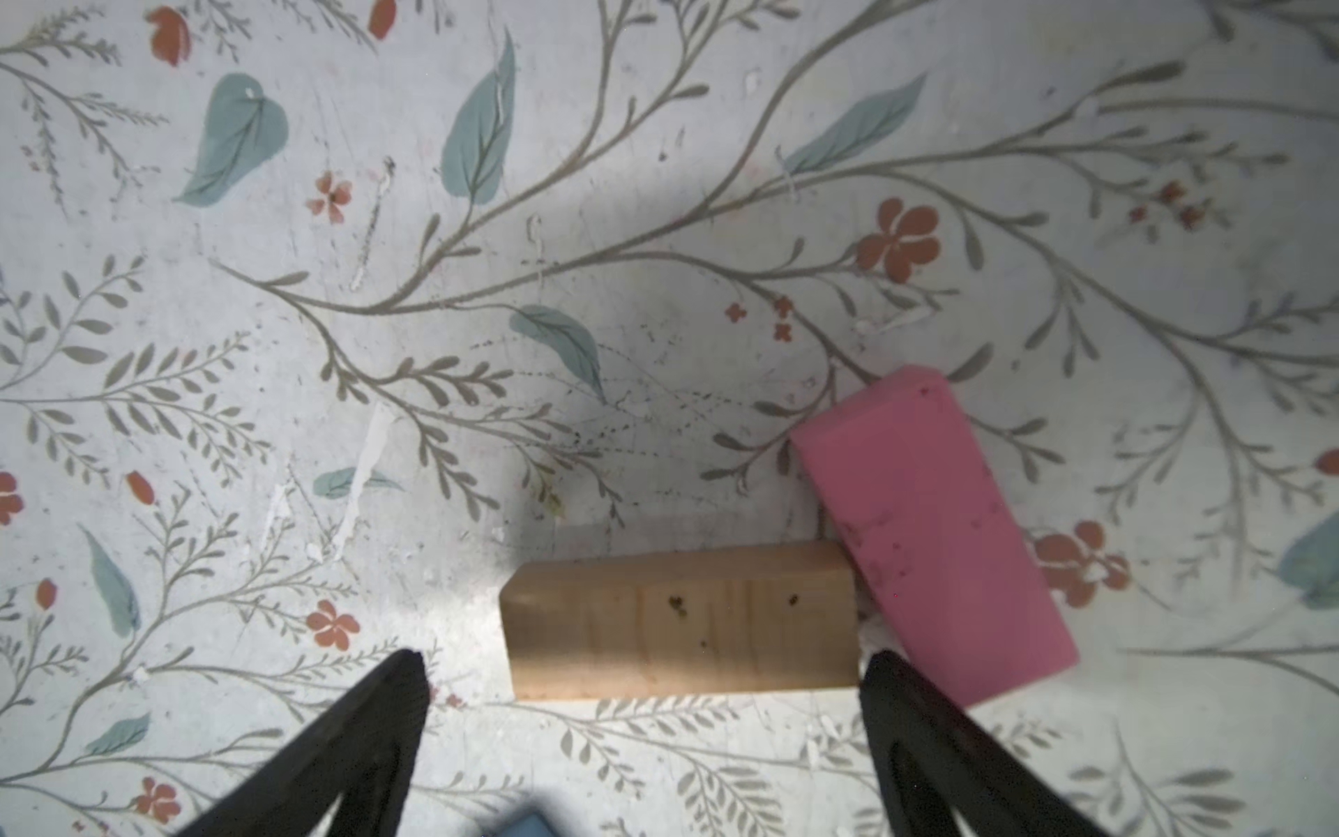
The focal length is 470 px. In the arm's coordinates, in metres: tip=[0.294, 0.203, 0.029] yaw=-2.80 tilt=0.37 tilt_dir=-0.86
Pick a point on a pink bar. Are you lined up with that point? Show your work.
Pink bar: pixel (890, 455)
Spot straight below the gripper: (644, 658)
Error right in the image ~ 0.047 m
Error up in the image ~ 0.042 m
Image right, in the arm's axes = (cos(yaw), sin(yaw)) = (cos(-2.80), sin(-2.80)) = (-0.942, -0.335)
Image up, in the arm's axes = (-sin(yaw), cos(yaw)) = (0.335, -0.942)
Move = error right * image right + error up * image up = 0.047 * (-0.942, -0.335) + 0.042 * (0.335, -0.942) = (-0.030, -0.055) m
Target = tip + move = (0.294, 0.203) + (-0.030, -0.055) = (0.264, 0.148) m
Distance to move = sqrt((-0.030)**2 + (-0.055)**2) = 0.063 m
Lined up (within 0.02 m)? 0.063 >= 0.02, so no
